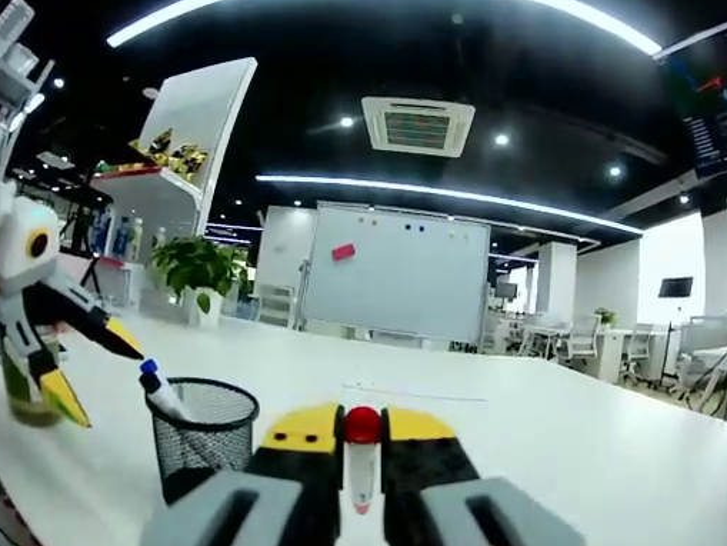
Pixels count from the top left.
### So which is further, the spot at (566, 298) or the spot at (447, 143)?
Looks like the spot at (566, 298).

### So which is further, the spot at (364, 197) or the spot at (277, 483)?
Looks like the spot at (364, 197).

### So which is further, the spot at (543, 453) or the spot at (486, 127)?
Looks like the spot at (486, 127).

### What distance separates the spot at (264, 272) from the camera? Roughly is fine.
Somewhere near 5.2 m.

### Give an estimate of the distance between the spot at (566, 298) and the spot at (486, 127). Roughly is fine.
It's about 4.4 m.

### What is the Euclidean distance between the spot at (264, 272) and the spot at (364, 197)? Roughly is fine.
~2.2 m

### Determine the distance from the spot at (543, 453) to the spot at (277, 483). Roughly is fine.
I'd say 0.4 m.

